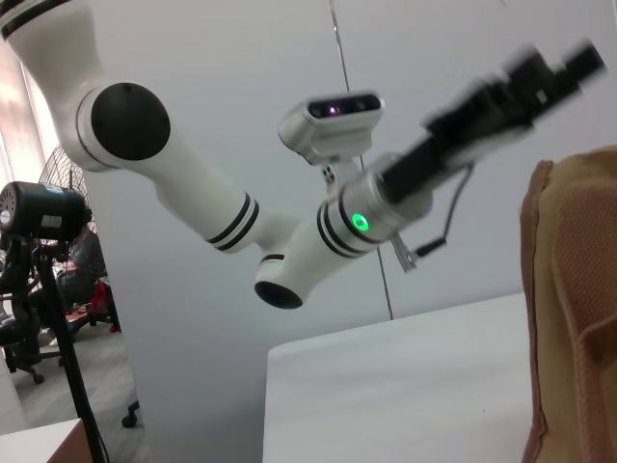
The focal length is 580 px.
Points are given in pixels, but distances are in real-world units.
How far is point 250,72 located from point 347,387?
454mm

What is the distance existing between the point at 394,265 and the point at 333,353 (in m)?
0.179

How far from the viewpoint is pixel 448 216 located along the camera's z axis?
0.862 m

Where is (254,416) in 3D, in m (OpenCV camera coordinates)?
(-0.089, 0.273, 0.873)

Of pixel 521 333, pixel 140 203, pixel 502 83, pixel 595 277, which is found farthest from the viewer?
pixel 140 203

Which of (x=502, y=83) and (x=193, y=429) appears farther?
(x=193, y=429)

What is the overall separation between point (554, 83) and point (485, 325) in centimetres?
44.5

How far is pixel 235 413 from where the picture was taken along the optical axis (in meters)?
0.871

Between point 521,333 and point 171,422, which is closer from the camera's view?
point 521,333

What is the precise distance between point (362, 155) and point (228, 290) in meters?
0.277

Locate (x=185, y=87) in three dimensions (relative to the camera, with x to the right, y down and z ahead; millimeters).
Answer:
(-182, -204, 823)

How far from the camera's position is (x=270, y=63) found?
0.826m

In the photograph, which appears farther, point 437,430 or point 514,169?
point 514,169

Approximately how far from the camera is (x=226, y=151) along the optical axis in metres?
0.836

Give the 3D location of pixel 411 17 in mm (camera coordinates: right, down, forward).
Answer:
(136, -304, 831)

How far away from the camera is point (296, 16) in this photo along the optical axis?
82.1 cm

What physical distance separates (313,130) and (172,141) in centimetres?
11.8

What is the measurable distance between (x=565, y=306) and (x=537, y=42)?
2.355 ft

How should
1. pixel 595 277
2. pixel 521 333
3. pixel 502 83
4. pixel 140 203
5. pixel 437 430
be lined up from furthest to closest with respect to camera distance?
1. pixel 140 203
2. pixel 521 333
3. pixel 437 430
4. pixel 502 83
5. pixel 595 277

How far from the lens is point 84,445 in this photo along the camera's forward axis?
1129 mm

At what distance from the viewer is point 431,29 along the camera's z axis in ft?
2.737

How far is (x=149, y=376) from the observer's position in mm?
857

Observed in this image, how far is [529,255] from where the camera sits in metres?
0.250
